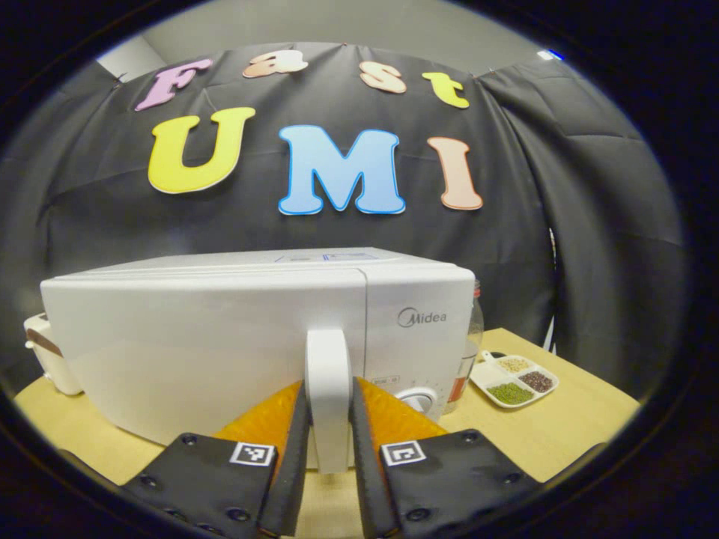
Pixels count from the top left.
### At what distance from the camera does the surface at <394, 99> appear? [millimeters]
651

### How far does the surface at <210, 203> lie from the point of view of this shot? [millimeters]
505

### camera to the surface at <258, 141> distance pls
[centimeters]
54

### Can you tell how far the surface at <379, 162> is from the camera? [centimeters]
64

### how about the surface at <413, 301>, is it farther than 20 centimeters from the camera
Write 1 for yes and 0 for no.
0

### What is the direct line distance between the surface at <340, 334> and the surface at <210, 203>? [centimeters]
57

